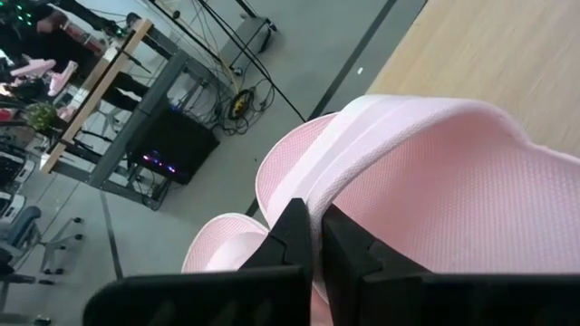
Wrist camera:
The z-distance from the camera to the surface at (178, 102) is 242 centimeters.
The camera is separated from the surface at (73, 225) by 340 centimeters.
Measured point to point, the surface at (531, 255) and the surface at (409, 172) are 5 centimeters apart.
From the lens, the surface at (531, 255) is about 11 centimeters away.
In the depth comparison of the surface at (61, 85) and the surface at (409, 172), the closer one is the surface at (409, 172).
Comparing the surface at (412, 13) and the surface at (495, 196), the smaller distance from the camera belongs to the surface at (495, 196).
